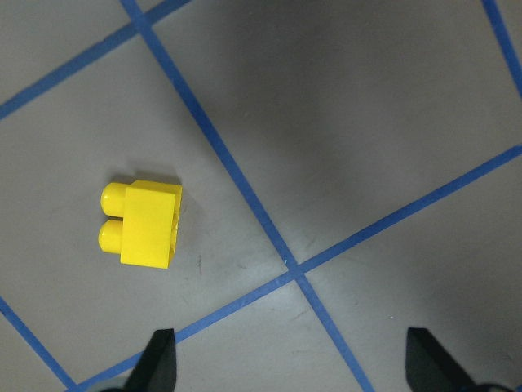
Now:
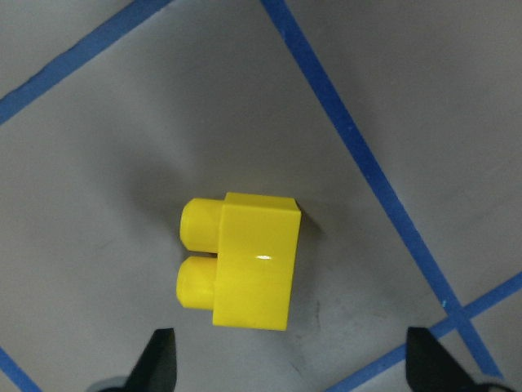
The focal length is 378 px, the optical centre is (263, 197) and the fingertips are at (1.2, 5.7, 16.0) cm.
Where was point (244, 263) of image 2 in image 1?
[139, 224]
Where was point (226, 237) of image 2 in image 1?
[128, 207]
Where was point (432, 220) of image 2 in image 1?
[275, 205]
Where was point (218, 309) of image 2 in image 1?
[123, 252]
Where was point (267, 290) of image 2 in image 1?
[155, 242]
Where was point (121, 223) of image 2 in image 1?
[65, 196]
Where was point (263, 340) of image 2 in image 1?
[161, 280]
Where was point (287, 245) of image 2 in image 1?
[167, 214]
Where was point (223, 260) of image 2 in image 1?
[126, 222]
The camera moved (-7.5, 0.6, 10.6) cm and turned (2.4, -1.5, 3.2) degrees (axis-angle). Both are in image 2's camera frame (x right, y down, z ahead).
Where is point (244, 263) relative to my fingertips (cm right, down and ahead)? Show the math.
Match in image 1: (139, 224)
Lens distortion: small
With the camera's turn undone = (139, 224) rotated by (-2.4, 1.5, -3.2) degrees = (151, 246)
Parallax in x = 151 - 244 = -93 px
Pixels from centre = 151 - 263 = -112 px
Depth = (focal length · move right - pixels from centre · move ahead) / parallax = (378 · (-7.5) - (-112) · 10.6) / (-93) = (-2835 - (-1187.2)) / (-93) = -1647.8 / (-93) = 17.7 cm
Right of the camera = (x - centre x) · depth / focal length = (244 - 263) · 17.7 / 378 = -0.9 cm
Down from the camera = (y - centre y) · depth / focal length = (263 - 197) · 17.7 / 378 = 3.1 cm
Offset = (right, down, depth) - fingertips = (-0.9, 3.1, 17.7) - (1.2, 5.7, 16.0) = (-2.1, -2.6, 1.7) cm
Between the fingers? no
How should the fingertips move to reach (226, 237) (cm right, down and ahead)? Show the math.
Match in image 1: (128, 207)
Lens distortion: small
With the camera's turn undone = (128, 207) rotated by (-2.4, 1.5, -3.2) degrees = (140, 230)
Parallax in x = 140 - 226 = -86 px
Pixels from centre = 140 - 263 = -123 px
Depth = (focal length · move right - pixels from centre · move ahead) / parallax = (378 · (-7.5) - (-123) · 10.6) / (-86) = (-2835 - (-1303.8)) / (-86) = -1531.2 / (-86) = 17.8 cm
Right of the camera = (x - centre x) · depth / focal length = (226 - 263) · 17.8 / 378 = -1.7 cm
Down from the camera = (y - centre y) · depth / focal length = (237 - 197) · 17.8 / 378 = 1.9 cm
Offset = (right, down, depth) - fingertips = (-1.7, 1.9, 17.8) - (1.2, 5.7, 16.0) = (-2.9, -3.8, 1.8) cm
Between the fingers? no
